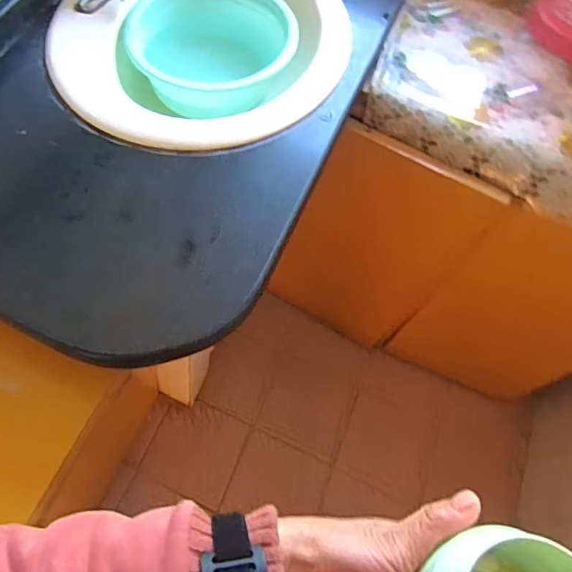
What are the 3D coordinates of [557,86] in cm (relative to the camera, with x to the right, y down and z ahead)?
(40.9, -30.9, 82.7)

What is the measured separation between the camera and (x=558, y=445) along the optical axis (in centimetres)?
115.1

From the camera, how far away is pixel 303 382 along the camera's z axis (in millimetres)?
1278

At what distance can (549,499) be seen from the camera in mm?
1133

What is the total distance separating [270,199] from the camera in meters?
0.637

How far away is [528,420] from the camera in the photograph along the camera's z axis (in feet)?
4.166

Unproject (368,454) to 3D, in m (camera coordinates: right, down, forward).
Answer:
(0.177, 0.376, 1.261)

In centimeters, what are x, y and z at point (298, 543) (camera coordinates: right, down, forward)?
(0.4, 14.3, 31.0)

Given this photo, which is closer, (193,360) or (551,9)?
(551,9)

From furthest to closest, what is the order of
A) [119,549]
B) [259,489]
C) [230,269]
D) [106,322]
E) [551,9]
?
[259,489]
[551,9]
[230,269]
[106,322]
[119,549]

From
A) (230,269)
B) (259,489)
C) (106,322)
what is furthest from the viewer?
(259,489)

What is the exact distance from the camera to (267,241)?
61.4 centimetres

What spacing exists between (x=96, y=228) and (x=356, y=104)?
43.5 centimetres

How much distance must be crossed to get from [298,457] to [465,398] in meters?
0.408

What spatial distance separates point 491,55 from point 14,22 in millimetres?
732

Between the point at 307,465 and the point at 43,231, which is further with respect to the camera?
the point at 307,465

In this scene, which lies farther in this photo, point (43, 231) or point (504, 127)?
point (504, 127)

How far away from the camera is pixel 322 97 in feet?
2.352

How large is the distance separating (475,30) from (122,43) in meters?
0.574

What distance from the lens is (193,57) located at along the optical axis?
0.730 metres

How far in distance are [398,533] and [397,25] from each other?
784 mm

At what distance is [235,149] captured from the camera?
670 millimetres

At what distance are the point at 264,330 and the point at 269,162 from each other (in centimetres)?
67.3
